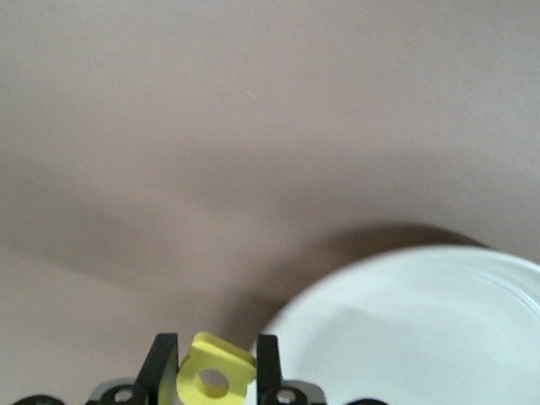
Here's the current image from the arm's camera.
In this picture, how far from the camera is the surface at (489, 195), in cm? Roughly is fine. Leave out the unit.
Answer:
23
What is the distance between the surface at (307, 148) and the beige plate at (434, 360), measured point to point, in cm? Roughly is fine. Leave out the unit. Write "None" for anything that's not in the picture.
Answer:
13
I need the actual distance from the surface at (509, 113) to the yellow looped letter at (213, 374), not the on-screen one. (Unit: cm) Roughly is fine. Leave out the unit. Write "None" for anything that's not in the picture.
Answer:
18
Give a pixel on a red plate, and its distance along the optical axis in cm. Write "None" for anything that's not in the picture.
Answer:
None
